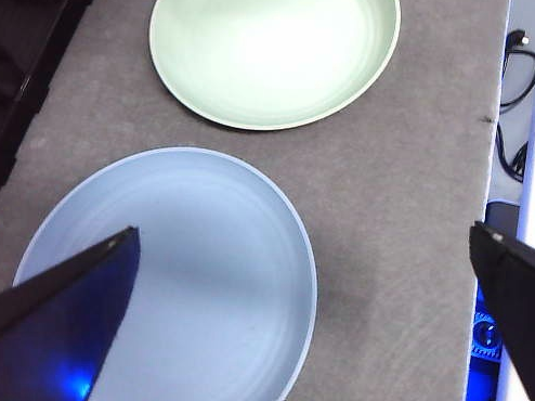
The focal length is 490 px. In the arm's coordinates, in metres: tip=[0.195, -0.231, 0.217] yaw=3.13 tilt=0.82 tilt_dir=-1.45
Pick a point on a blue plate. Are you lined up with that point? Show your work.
Blue plate: at (217, 325)
Going straight down, the gripper lands at: (354, 323)
Offset right in the image ≈ -0.089 m
Offset up in the image ≈ 0.000 m
Image right, in the arm's axes = (cos(yaw), sin(yaw)) = (cos(3.13), sin(3.13)) = (-1.000, 0.012)
Image up, in the arm's axes = (-sin(yaw), cos(yaw)) = (-0.012, -1.000)
Move = offset right · image right + offset up · image up = -0.089 · (-1.000, 0.012) + 0.000 · (-0.012, -1.000) = (0.089, -0.001) m
New position = tip + move = (0.195, -0.231) + (0.089, -0.001) = (0.284, -0.232) m
Distance to move = √(0.089² + (-0.001)²) = 0.089 m
Lined up (within 0.02 m)? 0.089 ≥ 0.02, so no
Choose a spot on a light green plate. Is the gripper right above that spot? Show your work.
Light green plate: at (272, 35)
Going straight down, the gripper lands at: (354, 323)
Offset right in the image ≈ -0.056 m
Offset up in the image ≈ 0.229 m
Image right, in the arm's axes = (cos(yaw), sin(yaw)) = (cos(3.13), sin(3.13)) = (-1.000, 0.012)
Image up, in the arm's axes = (-sin(yaw), cos(yaw)) = (-0.012, -1.000)
Move = offset right · image right + offset up · image up = -0.056 · (-1.000, 0.012) + 0.229 · (-0.012, -1.000) = (0.053, -0.230) m
New position = tip + move = (0.195, -0.231) + (0.053, -0.230) = (0.248, -0.461) m
Distance to move = √(0.053² + (-0.230)²) = 0.236 m
Lined up (within 0.02 m)? 0.236 ≥ 0.02, so no
